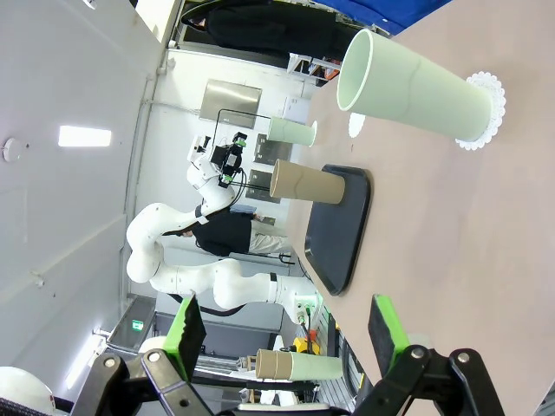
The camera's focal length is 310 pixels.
By what amount is pixel x=81, y=173 deeper than pixel x=42, y=116?
A. 1.37 m
B. 0.83 m
-> B.
what is distance of pixel x=101, y=366 to the camera
A. 0.09 m
B. 0.02 m
C. 0.17 m
D. 0.04 m
-> A.
Give me the depth of pixel x=309, y=45.
A. 2.22 m
B. 0.82 m
C. 1.35 m
-> A.
What's the distance from my viewpoint to pixel x=310, y=44?
A. 0.57 m
B. 0.89 m
C. 2.21 m
D. 1.40 m
-> C.
Tell me if pixel x=75, y=273 is nearer to the camera than 1 m.
A. No
B. Yes
-> A.
